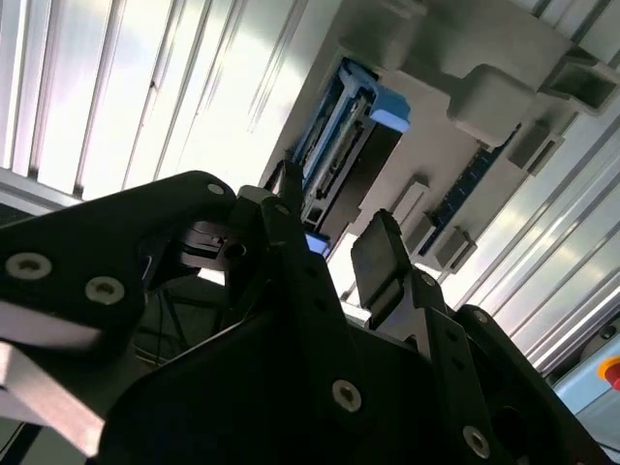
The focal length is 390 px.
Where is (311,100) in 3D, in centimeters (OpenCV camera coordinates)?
(0.3, -10.5, 30.8)

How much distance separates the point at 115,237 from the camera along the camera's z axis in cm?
7.5

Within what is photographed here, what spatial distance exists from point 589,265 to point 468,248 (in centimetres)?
15.4

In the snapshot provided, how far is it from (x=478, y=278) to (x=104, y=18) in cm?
40.8

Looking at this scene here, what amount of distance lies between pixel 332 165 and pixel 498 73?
83mm

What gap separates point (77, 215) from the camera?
0.076 meters

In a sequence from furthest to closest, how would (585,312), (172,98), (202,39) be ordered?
1. (585,312)
2. (172,98)
3. (202,39)

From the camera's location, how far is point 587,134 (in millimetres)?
328

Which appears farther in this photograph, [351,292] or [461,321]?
[351,292]

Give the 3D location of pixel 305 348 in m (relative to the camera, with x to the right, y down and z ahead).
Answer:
(0.000, 0.021, 0.068)

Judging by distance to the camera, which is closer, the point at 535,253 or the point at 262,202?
the point at 262,202

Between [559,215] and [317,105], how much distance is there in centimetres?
25.7

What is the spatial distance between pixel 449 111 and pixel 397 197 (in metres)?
0.162

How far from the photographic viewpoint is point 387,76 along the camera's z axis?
296 mm

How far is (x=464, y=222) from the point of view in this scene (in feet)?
1.184

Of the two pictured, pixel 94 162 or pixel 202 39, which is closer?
pixel 202 39

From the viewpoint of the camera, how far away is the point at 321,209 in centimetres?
18.8

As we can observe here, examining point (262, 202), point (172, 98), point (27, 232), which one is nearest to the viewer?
point (27, 232)

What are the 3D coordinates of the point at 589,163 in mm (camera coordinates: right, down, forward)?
(252, -61, 340)

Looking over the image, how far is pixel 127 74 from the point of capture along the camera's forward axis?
11.93 inches

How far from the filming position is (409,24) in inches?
11.03

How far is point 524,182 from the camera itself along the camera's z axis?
34.8 centimetres

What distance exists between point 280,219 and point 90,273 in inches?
2.04
